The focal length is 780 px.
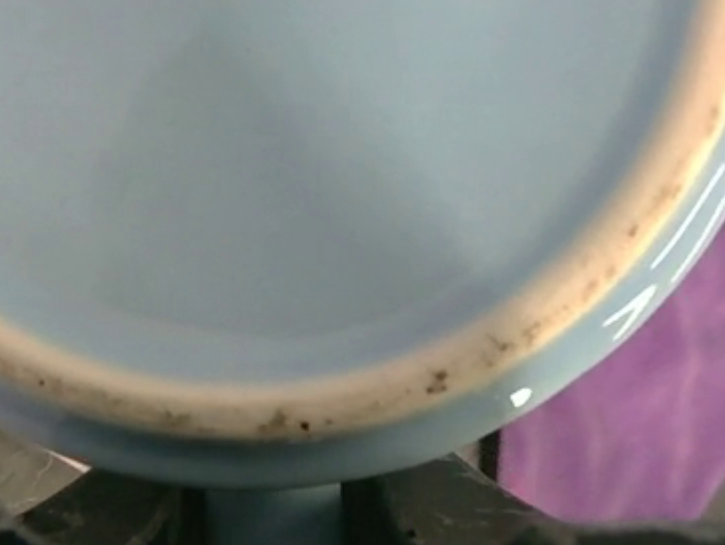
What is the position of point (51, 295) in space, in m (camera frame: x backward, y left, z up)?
(-0.073, 0.030, -0.002)

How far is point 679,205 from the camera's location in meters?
0.079

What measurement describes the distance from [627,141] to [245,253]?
3.9 cm

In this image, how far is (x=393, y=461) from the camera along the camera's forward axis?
76 mm

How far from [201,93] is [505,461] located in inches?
14.13

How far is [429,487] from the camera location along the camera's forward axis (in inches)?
3.37

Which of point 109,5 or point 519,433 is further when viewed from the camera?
point 519,433

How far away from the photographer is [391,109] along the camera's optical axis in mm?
78

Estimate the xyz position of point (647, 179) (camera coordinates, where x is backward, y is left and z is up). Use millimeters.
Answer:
(-78, -28, 9)

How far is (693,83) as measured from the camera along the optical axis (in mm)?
80

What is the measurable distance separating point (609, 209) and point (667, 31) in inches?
0.78

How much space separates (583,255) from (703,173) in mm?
15

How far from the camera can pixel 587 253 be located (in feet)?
0.252

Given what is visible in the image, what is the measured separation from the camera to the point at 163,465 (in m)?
0.073

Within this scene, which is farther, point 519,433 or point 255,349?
point 519,433

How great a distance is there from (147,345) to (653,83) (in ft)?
0.184

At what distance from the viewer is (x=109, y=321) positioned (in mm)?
73

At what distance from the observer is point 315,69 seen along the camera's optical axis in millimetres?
77

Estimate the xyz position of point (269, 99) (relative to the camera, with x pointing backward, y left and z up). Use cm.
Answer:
(-7.6, 0.9, 1.7)

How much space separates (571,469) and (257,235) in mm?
392
